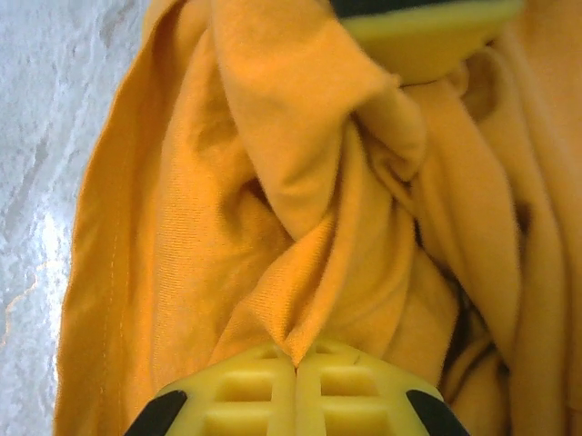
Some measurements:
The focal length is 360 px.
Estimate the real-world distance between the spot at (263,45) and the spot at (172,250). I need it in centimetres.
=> 5.3 cm or so.
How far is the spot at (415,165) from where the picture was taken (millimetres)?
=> It's 94 mm away.
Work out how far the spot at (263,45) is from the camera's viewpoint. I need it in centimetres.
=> Roughly 7.3 cm from the viewpoint.
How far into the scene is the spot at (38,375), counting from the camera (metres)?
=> Approximately 0.128 m.
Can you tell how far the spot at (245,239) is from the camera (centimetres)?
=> Its depth is about 9.2 cm.
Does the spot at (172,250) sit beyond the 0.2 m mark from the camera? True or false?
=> false
